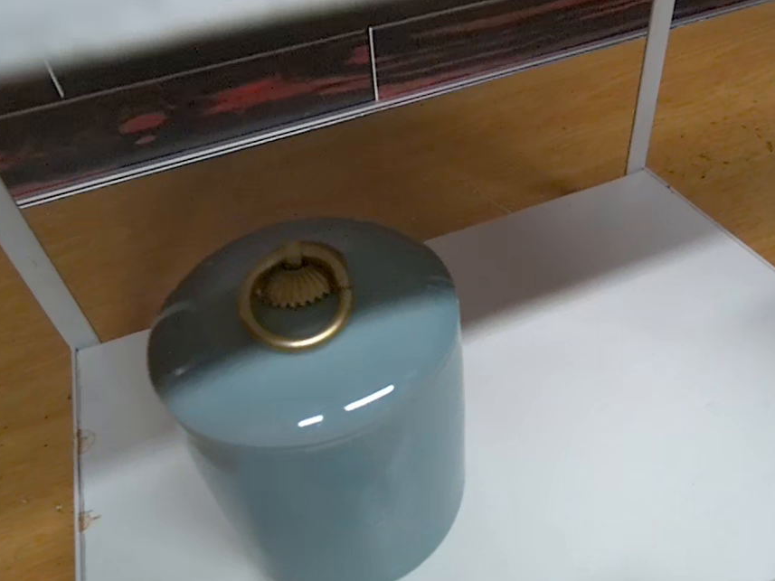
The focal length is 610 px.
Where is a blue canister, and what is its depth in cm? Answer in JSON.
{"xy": [308, 332], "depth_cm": 12.6}
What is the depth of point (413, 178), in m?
0.390
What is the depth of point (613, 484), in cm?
20.0
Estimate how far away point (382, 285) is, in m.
0.137
